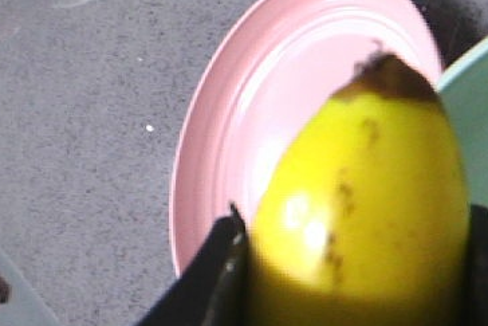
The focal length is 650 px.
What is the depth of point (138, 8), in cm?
55.6
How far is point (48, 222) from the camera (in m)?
0.56
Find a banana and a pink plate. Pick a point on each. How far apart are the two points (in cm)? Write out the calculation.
Banana: pixel (355, 267), depth ≈ 8.6 cm
Pink plate: pixel (296, 46), depth ≈ 36.6 cm
Offset across the image ≈ 4.8 cm
Depth offset = 36.6 − 8.6 = 28.0 cm
Total distance = √(offset across the image² + depth offset²) = √(4.8² + 28.0²) = 28.4 cm
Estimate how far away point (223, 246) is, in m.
0.10
